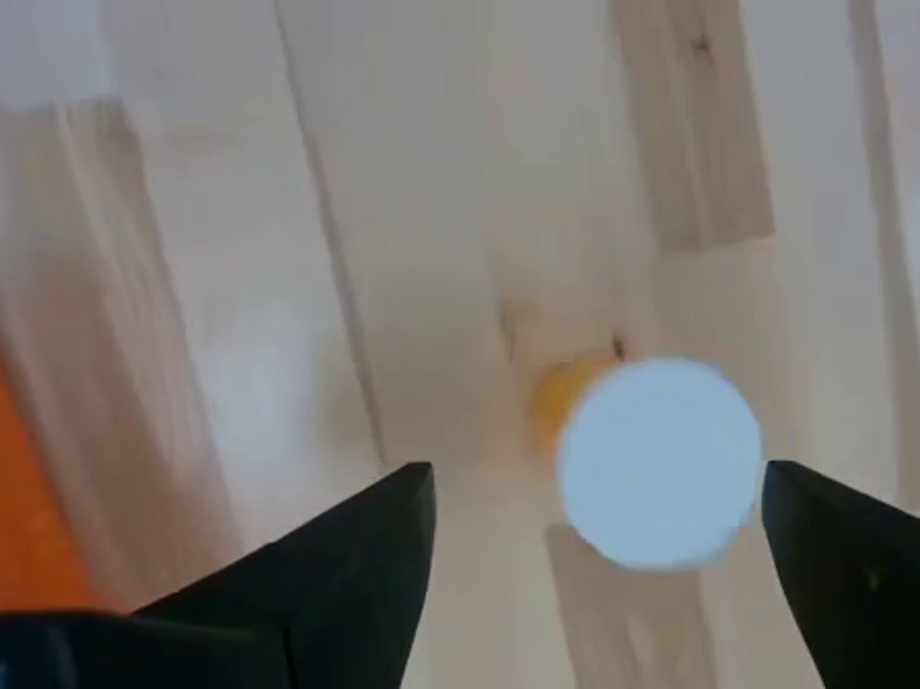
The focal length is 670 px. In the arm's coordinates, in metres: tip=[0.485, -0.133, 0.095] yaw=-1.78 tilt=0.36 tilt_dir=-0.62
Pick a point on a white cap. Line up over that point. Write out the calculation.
White cap: pixel (663, 463)
Going straight down, the gripper lands at: (575, 465)
Gap right in the image ≈ 0.018 m
Gap up in the image ≈ 0.000 m
Image right, in the arm's axes = (cos(yaw), sin(yaw)) = (cos(-1.78), sin(-1.78)) = (-0.208, -0.978)
Image up, in the arm's axes = (-sin(yaw), cos(yaw)) = (0.978, -0.208)
Move = gap right · image right + gap up · image up = 0.018 · (-0.208, -0.978) + 0.000 · (0.978, -0.208) = (-0.004, -0.018) m
Goal = tip + move = (0.485, -0.133) + (-0.004, -0.018) = (0.481, -0.151) m
Distance to move = √((-0.004)² + (-0.018)²) = 0.018 m
Lined up to begin with (within 0.02 m)? 0.018 < 0.02, so yes
